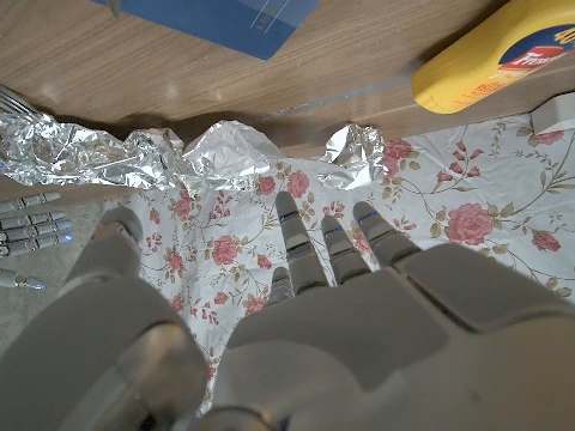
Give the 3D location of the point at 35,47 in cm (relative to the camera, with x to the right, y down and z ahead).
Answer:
(-23.0, -14.1, 23.0)

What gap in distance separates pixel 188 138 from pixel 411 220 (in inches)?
19.37

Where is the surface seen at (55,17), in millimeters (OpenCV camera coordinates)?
(-187, -146, 205)

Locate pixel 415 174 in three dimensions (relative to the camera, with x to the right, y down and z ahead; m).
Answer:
(0.280, -0.084, 0.612)

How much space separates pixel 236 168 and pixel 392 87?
0.952ft

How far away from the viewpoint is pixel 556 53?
0.825 feet

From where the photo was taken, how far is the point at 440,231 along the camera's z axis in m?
0.591

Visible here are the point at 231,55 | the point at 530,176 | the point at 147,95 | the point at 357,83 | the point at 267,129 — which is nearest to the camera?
the point at 231,55

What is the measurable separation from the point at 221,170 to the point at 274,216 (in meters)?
0.246

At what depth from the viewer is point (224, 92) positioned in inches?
13.62

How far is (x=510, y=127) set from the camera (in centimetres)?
56.4

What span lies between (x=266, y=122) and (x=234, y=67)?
154 mm

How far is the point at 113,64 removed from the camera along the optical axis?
0.264m

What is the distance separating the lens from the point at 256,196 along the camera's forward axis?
28.85 inches

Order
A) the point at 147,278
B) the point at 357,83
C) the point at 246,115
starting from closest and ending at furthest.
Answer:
the point at 357,83
the point at 246,115
the point at 147,278

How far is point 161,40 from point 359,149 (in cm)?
35.7

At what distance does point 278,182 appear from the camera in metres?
0.714

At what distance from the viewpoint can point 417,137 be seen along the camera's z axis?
0.614 meters

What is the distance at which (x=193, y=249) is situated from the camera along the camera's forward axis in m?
0.796

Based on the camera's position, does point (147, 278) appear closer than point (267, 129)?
No

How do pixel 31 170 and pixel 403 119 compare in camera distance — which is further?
pixel 403 119

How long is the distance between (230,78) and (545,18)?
285mm

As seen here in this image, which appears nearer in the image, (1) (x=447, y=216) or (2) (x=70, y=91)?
(2) (x=70, y=91)
